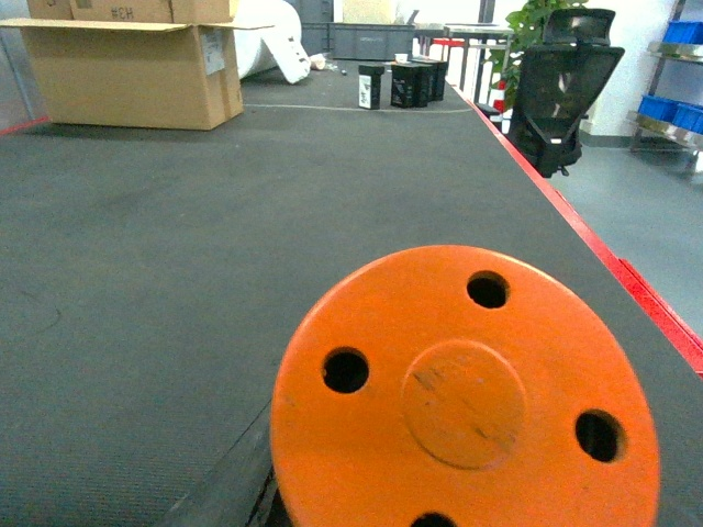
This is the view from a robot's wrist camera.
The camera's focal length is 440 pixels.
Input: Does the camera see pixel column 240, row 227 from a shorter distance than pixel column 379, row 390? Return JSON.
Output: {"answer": false}
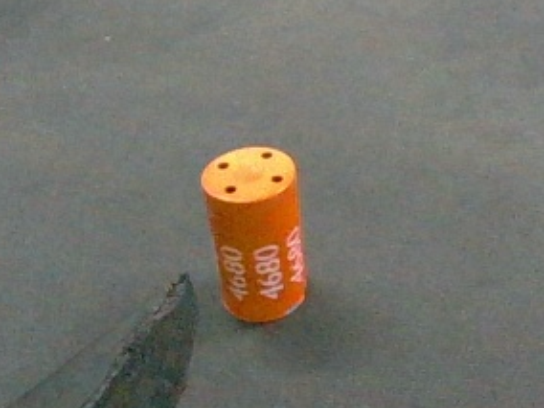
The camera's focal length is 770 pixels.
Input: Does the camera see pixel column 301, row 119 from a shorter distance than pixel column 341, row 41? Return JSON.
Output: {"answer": true}
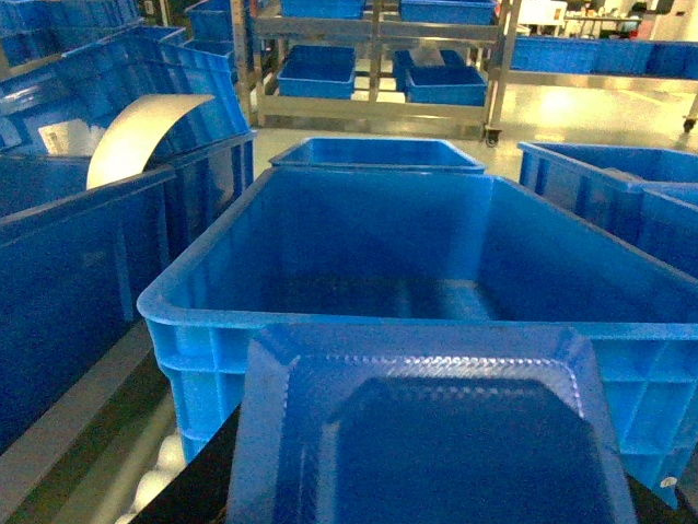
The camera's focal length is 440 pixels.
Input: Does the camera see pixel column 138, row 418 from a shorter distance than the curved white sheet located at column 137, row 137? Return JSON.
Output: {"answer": true}
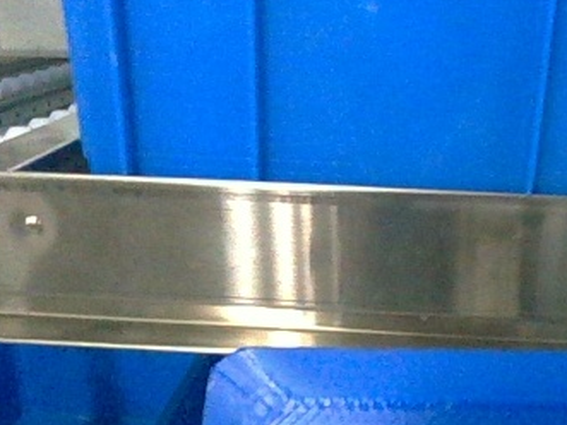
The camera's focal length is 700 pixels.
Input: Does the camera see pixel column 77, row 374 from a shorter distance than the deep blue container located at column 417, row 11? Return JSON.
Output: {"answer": false}
